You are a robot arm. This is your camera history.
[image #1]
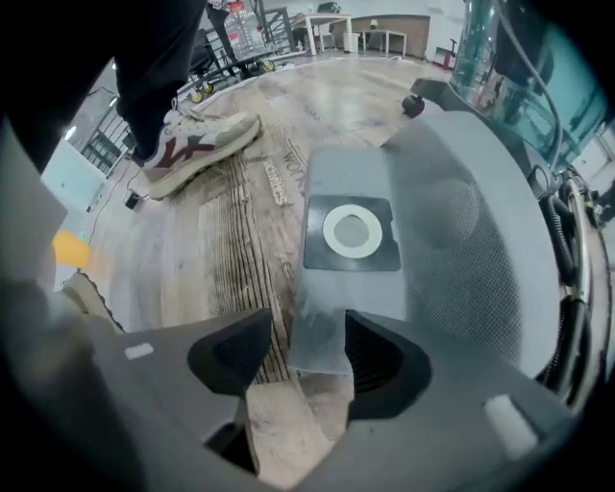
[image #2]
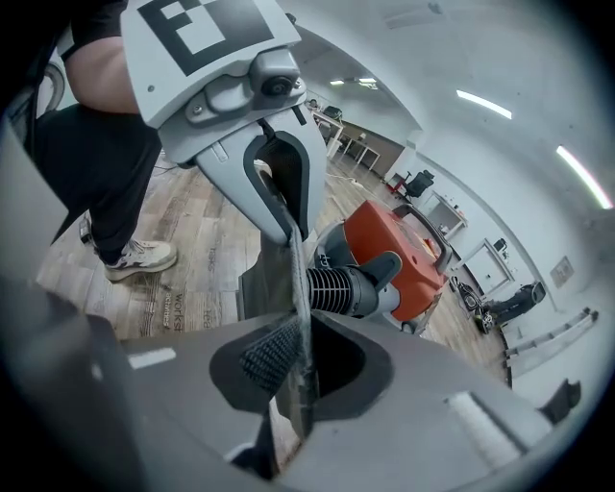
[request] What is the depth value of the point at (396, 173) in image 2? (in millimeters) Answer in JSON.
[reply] {"value_mm": 4186}
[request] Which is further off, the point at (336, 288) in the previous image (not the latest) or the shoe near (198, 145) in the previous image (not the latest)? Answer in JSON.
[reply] {"value": "shoe near (198, 145) in the previous image (not the latest)"}
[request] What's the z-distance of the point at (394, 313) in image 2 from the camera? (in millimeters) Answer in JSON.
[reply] {"value_mm": 181}
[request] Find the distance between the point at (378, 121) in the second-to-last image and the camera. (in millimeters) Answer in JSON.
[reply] {"value_mm": 235}
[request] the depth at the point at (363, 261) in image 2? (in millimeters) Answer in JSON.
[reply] {"value_mm": 196}
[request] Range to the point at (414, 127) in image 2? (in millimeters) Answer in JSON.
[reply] {"value_mm": 3435}
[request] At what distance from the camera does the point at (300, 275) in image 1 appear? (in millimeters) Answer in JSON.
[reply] {"value_mm": 148}
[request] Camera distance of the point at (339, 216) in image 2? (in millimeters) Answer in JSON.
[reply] {"value_mm": 1192}
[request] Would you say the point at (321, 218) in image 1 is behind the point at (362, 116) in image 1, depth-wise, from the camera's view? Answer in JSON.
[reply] {"value": false}
